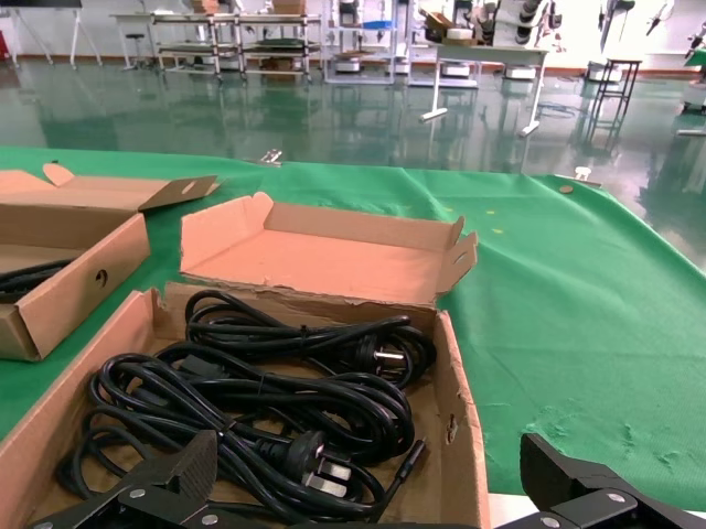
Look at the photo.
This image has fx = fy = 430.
Input: Compare the depth of the spot at pixel column 300, row 465 and the spot at pixel column 202, row 127; which is closer to the camera?
A. the spot at pixel column 202, row 127
B. the spot at pixel column 300, row 465
Output: B. the spot at pixel column 300, row 465
Input: Compare the depth of the spot at pixel column 646, row 386 and the spot at pixel column 228, row 45; which is closer to the camera?
A. the spot at pixel column 646, row 386
B. the spot at pixel column 228, row 45
Output: A. the spot at pixel column 646, row 386
Input: Compare the depth of the spot at pixel column 477, row 35 and the spot at pixel column 452, row 79; which is closer to the camera?
A. the spot at pixel column 452, row 79
B. the spot at pixel column 477, row 35
Output: B. the spot at pixel column 477, row 35
Input: how far away is the spot at pixel column 252, row 137 from the camera in this shot
A. 5 ft
B. 11 ft
Output: B. 11 ft
